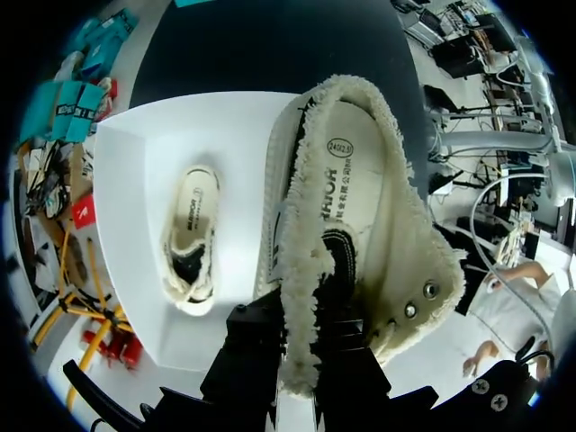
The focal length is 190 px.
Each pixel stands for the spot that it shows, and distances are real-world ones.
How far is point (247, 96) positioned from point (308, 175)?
0.284 metres

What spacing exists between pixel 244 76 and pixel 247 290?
0.404 meters

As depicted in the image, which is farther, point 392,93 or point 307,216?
point 392,93

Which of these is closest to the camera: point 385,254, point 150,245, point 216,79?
point 385,254

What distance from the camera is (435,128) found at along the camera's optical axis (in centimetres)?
87.3

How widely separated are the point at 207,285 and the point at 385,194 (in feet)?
0.878

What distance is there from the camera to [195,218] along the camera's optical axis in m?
0.270

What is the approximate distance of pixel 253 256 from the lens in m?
0.337

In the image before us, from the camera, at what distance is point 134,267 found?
208 mm

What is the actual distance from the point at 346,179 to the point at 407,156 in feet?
1.298

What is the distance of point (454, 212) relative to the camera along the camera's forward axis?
149.9 centimetres

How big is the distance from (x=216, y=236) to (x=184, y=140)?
0.175 metres

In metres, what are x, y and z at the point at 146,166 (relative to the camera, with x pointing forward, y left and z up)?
(0.246, 0.256, 0.097)

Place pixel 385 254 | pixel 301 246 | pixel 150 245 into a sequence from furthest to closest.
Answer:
1. pixel 150 245
2. pixel 385 254
3. pixel 301 246

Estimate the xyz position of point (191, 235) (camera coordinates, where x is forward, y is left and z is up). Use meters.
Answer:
(0.273, 0.164, -0.022)

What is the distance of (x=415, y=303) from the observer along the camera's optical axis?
77 mm

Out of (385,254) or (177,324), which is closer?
(385,254)

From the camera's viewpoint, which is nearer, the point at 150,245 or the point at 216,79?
the point at 216,79

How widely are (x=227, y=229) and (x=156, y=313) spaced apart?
21.2 cm

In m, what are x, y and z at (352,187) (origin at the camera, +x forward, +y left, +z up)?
(0.108, -0.035, 0.020)

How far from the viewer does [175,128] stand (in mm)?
248

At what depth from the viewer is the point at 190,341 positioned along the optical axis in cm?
25.1

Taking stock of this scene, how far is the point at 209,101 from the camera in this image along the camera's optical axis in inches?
9.97
